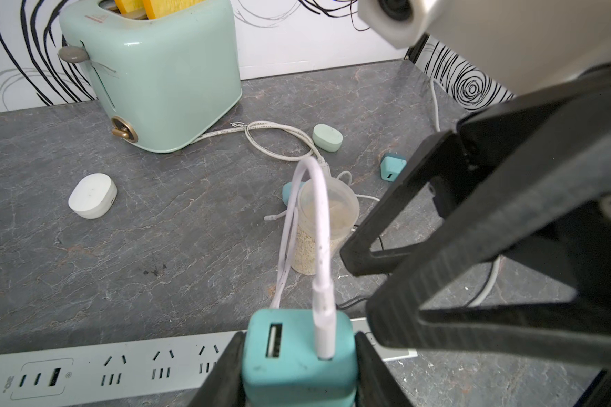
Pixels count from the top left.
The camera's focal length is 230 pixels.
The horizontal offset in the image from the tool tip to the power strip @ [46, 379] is 22.4 cm to the left.
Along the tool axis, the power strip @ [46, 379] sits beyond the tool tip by 5.7 cm.
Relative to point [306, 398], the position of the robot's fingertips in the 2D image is higher.
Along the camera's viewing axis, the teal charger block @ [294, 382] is 7.0 cm out.
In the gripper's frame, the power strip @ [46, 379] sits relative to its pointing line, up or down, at 13.2 cm down.
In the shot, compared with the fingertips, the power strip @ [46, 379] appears lower.
